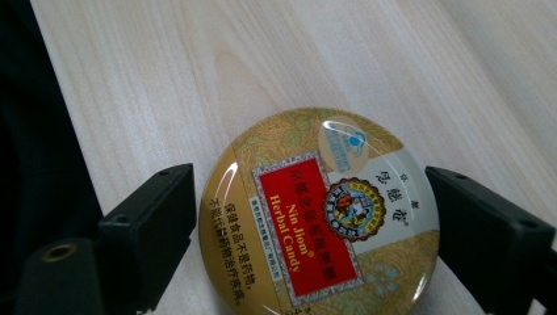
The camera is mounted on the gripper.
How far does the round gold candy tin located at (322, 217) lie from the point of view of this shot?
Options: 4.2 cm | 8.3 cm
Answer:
8.3 cm
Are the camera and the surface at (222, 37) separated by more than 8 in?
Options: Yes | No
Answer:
No
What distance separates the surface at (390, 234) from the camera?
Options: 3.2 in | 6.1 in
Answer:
3.2 in
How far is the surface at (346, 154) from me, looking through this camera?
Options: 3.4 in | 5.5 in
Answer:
3.4 in
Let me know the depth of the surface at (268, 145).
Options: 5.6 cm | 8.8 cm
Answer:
8.8 cm
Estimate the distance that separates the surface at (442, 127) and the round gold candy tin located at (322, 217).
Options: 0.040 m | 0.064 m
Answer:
0.064 m
